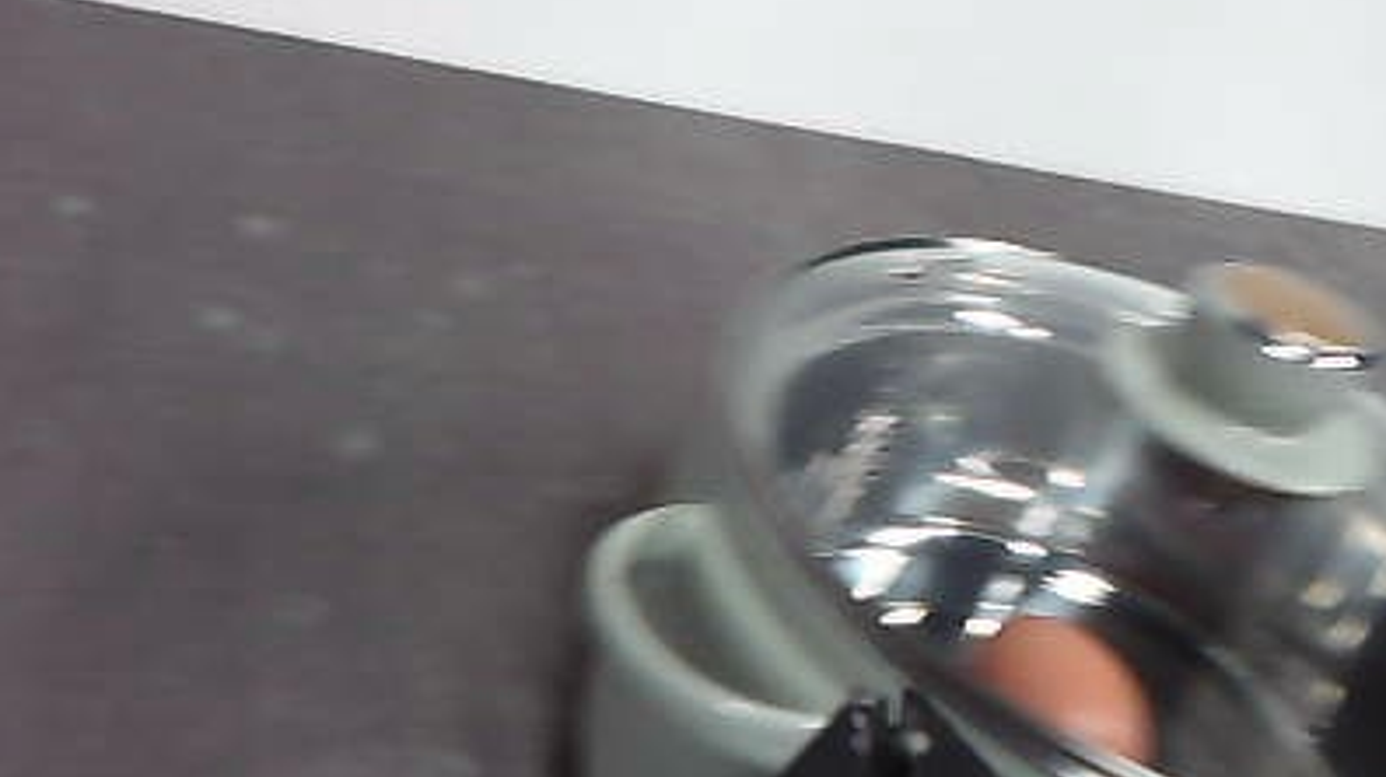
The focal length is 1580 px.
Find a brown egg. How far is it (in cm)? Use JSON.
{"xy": [1069, 684], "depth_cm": 40.9}
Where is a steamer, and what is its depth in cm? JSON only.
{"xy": [792, 698], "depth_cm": 31.7}
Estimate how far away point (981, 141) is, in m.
0.963
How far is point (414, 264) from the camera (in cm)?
64.0
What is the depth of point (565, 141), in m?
0.785
